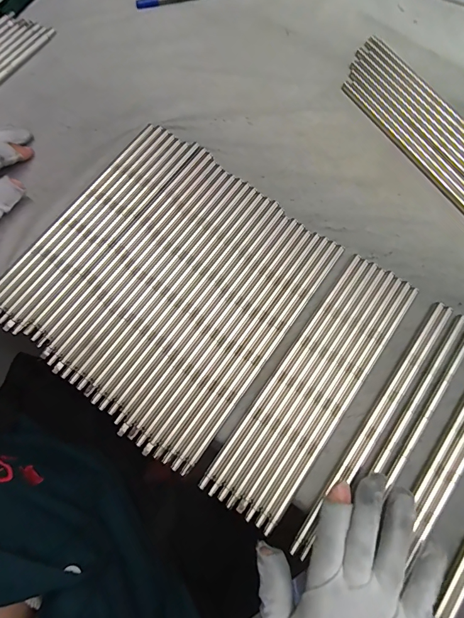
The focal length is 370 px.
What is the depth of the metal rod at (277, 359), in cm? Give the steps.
Edges: (348, 252), (197, 477)
Real span ≈ 21.7 cm
Span in pixels = sqrt((348 - 197)^2 + (477 - 252)^2) = 271 px
Distance = focal length * real span / span in pixels = 370 * 21.7 / 271 = 29.6 cm
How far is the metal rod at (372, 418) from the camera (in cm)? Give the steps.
Edges: (442, 304), (297, 551)
Real span ≈ 22.1 cm
Span in pixels = sqrt((442 - 297)^2 + (551 - 304)^2) = 286 px
Distance = focal length * real span / span in pixels = 370 * 22.1 / 286 = 28.6 cm
